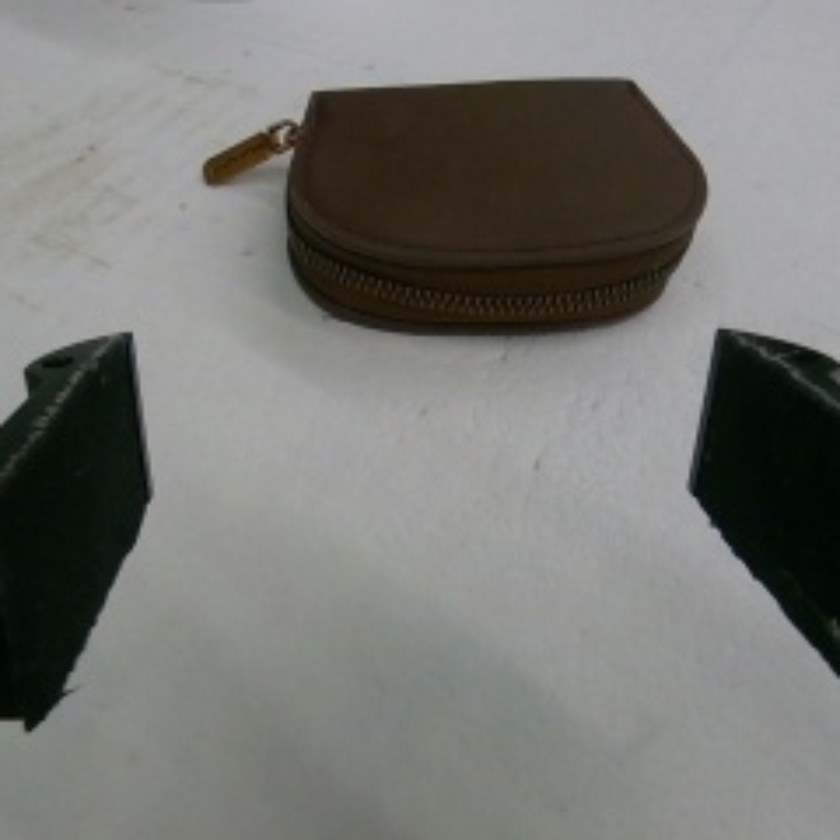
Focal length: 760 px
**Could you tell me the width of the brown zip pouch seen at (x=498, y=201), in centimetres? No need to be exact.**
Approximately 10 cm

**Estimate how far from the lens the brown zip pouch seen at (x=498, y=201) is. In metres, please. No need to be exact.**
Approximately 0.19 m

